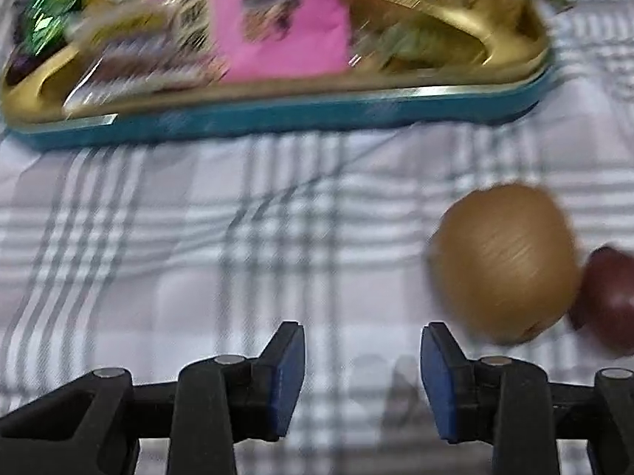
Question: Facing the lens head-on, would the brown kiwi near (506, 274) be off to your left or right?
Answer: left

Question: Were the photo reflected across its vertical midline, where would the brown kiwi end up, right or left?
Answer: left

